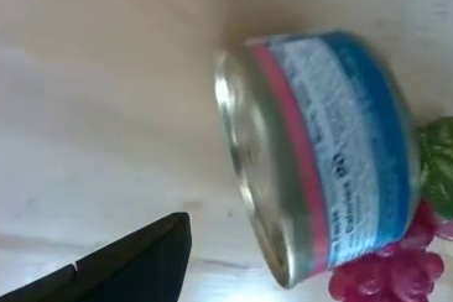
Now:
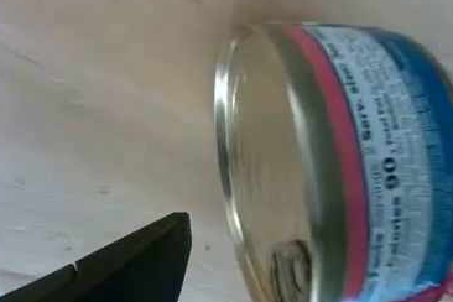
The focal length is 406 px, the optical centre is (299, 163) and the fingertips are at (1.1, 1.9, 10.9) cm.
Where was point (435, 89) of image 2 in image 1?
[378, 90]
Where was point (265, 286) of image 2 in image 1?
[272, 245]
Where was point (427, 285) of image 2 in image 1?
[388, 240]
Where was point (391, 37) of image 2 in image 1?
[346, 42]
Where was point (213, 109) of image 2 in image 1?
[217, 106]
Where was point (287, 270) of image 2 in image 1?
[279, 240]
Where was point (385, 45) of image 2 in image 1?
[338, 53]
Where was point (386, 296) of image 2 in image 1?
[353, 252]
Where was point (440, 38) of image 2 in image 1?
[415, 14]
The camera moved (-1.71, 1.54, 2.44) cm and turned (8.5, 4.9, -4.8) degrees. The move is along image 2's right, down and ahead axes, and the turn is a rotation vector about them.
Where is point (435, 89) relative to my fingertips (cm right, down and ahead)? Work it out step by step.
Match in image 1: (378, 90)
Lens distortion: small
Corrected for the turn = (378, 90) rotated by (-8.5, -4.9, 4.8) degrees = (345, 157)
Parallax in x = 345 − 435 = -90 px
Pixels from centre = 345 − 299 = 46 px
Depth = (focal length × move right − pixels from centre × move ahead) / parallax = (406 × (-1.71) − 46 × 2.44) / (-90) = (-694.26 − 112.24) / (-90) = -806.5 / (-90) = 9.0 cm
Right of the camera = (x − centre x) × depth / focal length = (435 − 299) × 9.0 / 406 = 3.0 cm
Down from the camera = (y − centre y) × depth / focal length = (89 − 163) × 9.0 / 406 = -1.6 cm
From the fingertips = (right, down, depth) − fingertips = (3.0, -1.6, 9.0) − (1.1, 1.9, 10.9) = (1.9, -3.5, -1.9) cm
Between the fingers? no
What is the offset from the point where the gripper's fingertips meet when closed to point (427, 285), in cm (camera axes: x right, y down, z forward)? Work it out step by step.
Match in image 1: (388, 240)
Lens distortion: small
Corrected for the turn = (388, 240) rotated by (-8.5, -4.9, 4.8) degrees = (346, 309)
Parallax in x = 346 − 427 = -81 px
Pixels from centre = 346 − 299 = 47 px
Depth = (focal length × move right − pixels from centre × move ahead) / parallax = (406 × (-1.71) − 47 × 2.44) / (-81) = (-694.26 − 114.68) / (-81) = -808.94 / (-81) = 10.0 cm
Right of the camera = (x − centre x) × depth / focal length = (427 − 299) × 10.0 / 406 = 3.2 cm
Down from the camera = (y − centre y) × depth / focal length = (285 − 163) × 10.0 / 406 = 3.0 cm
From the fingertips = (right, down, depth) − fingertips = (3.2, 3.0, 10.0) − (1.1, 1.9, 10.9) = (2.1, 1.1, -0.9) cm
Between the fingers? maybe
